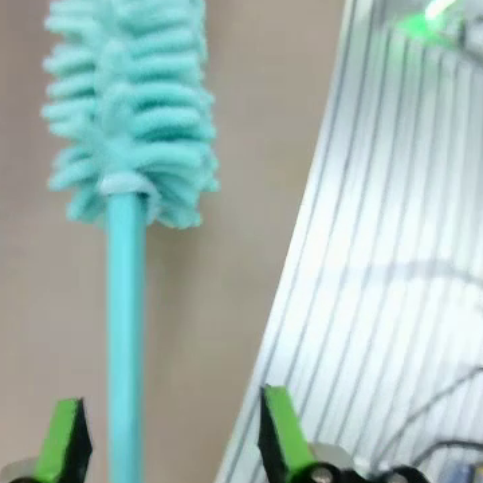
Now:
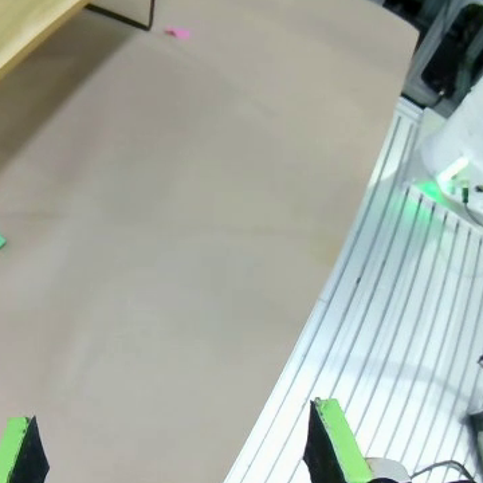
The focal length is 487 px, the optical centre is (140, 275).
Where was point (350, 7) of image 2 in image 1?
out of view
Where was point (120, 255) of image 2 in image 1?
[33, 253]
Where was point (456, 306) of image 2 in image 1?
[470, 173]
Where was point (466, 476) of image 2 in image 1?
out of view
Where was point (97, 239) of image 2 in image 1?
[2, 240]
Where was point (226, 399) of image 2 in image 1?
[196, 396]
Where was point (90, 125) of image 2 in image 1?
out of view
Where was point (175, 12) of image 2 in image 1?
out of view
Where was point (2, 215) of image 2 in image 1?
out of view
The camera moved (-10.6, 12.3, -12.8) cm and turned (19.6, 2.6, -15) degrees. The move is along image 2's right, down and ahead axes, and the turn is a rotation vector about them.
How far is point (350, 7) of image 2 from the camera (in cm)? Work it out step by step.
In image 1: out of view, so can't triangulate
Estimated depth ~ 79.0 cm
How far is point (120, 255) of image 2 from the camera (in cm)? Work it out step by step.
In image 1: (33, 253)
Lens distortion: small
Without the rotation = (33, 253) rotated by (-19.6, -2.6, 15) degrees = (-7, 391)
Shift in y = 391 - 255 = 136 px
Pixels from centre = 391 - 275 = 116 px
Depth = (focal length * move down - pixels from centre * move ahead) / shift = (487 * 12.3 - 116 * (-12.8)) / 136 = (5990.1 - (-1484.8)) / 136 = 7474.9 / 136 = 55.0 cm
